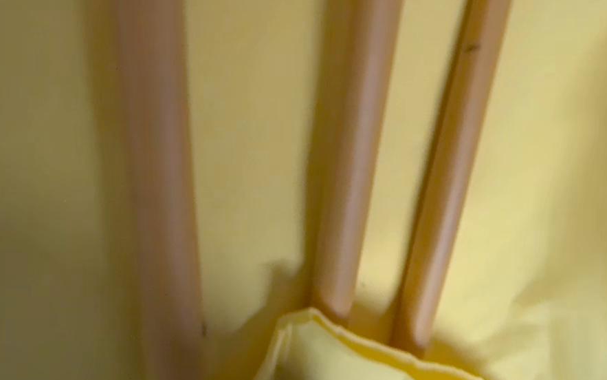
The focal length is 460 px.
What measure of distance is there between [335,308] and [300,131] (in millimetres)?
33

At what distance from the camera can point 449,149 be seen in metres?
0.08

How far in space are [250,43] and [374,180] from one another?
0.03 metres

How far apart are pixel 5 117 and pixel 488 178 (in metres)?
0.08

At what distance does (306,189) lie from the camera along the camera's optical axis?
76 millimetres

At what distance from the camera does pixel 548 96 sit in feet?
0.30

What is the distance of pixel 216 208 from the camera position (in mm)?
70

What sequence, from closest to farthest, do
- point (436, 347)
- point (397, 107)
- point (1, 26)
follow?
point (1, 26) → point (397, 107) → point (436, 347)

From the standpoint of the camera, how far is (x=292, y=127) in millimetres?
69

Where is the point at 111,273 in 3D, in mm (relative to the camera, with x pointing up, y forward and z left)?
(-11, 65, 27)

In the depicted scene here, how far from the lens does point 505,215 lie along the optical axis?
4.05 inches

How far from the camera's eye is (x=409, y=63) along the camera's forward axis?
0.07 meters

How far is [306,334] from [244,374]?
0.54 inches

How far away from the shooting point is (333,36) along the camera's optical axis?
0.07 metres

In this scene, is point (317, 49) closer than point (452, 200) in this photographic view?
Yes

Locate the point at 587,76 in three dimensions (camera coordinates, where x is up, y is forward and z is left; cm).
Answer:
(2.2, 9.3, -5.8)

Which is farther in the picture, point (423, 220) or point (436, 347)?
point (436, 347)

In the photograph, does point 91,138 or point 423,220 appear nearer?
point 91,138

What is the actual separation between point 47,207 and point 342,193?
1.67 inches

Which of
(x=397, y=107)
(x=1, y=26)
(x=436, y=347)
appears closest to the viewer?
(x=1, y=26)

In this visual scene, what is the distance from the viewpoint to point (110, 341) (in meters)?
0.07

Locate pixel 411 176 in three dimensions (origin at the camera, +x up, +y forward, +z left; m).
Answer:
(0.003, 0.087, -0.020)
